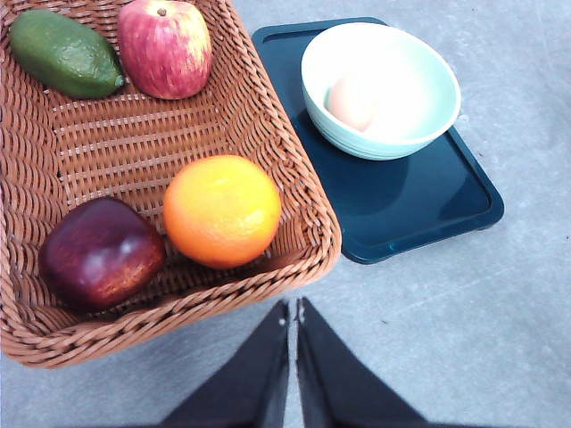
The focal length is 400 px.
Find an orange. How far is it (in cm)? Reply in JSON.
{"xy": [223, 205], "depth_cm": 24.3}
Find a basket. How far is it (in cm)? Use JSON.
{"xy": [72, 152], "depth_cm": 31.1}
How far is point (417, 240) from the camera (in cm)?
33.7
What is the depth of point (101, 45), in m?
0.31
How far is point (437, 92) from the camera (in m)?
0.36
